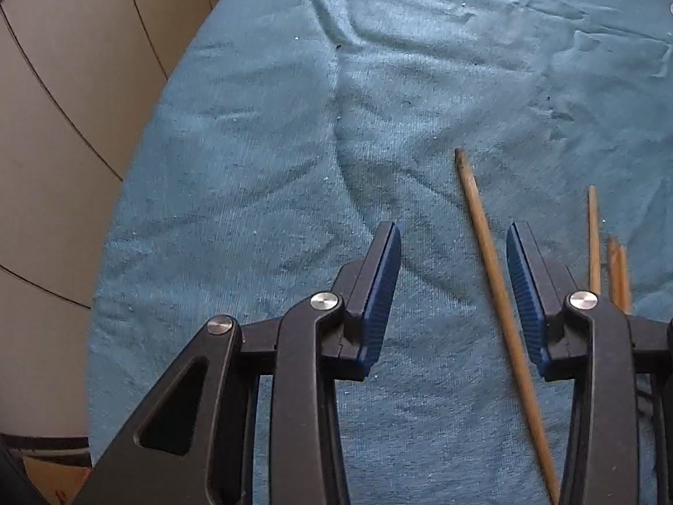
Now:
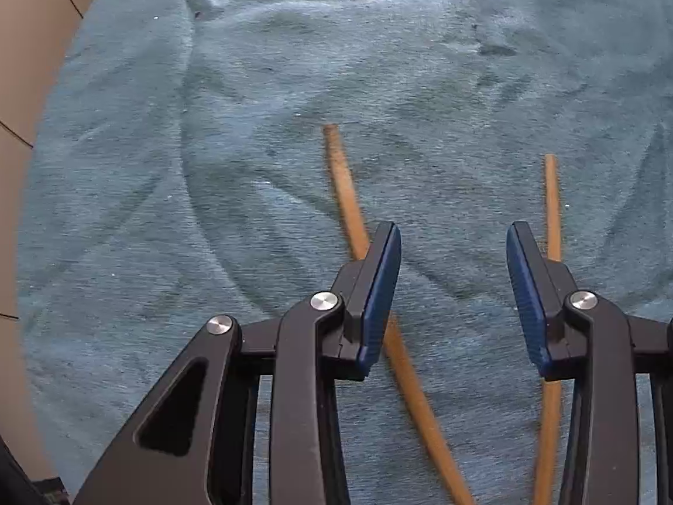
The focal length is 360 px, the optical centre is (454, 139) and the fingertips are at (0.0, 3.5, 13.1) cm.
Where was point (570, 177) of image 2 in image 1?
[605, 203]
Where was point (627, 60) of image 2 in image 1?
[645, 133]
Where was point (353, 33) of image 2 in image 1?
[468, 89]
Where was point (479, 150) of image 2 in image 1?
[551, 178]
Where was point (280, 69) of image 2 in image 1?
[417, 104]
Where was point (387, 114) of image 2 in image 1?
[495, 148]
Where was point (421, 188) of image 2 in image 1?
[515, 197]
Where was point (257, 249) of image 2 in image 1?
[404, 222]
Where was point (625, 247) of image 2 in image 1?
[638, 253]
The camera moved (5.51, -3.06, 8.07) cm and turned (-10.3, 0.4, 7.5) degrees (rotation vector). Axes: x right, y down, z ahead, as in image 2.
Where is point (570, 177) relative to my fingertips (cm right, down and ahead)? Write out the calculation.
Same point in image 1: (605, 203)
Lens distortion: small
Without the rotation = (605, 203) rotated by (10.3, -0.4, -7.5) degrees = (603, 118)
Disparity in y = 118 - 177 = -59 px
Pixels from centre = 118 - 139 = -21 px
Depth = (focal length * move down - pixels from centre * move ahead) / disparity = (360 * (-3.06) - (-21) * 8.07) / (-59) = (-1101.6 - (-169.47)) / (-59) = -932.13 / (-59) = 15.8 cm
Right of the camera ~ 5.3 cm
Down from the camera ~ 1.7 cm
From the fingertips = (right, down, depth) - fingertips = (5.3, 1.7, 15.8) - (0.0, 3.5, 13.1) = (5.3, -1.8, 2.7) cm
If I closed now, would that point be between the fingertips? no
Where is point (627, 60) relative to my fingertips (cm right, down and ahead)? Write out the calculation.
Same point in image 1: (645, 133)
Lens distortion: too large to triangulate
Estimated depth ~ 21.1 cm
Right of the camera ~ 11.2 cm
Down from the camera ~ -5.1 cm
From the fingertips = (right, down, depth) - fingertips = (11.2, -5.1, 21.1) - (0.0, 3.5, 13.1) = (11.2, -8.6, 8.0) cm
If I closed now, would that point be between the fingertips? no
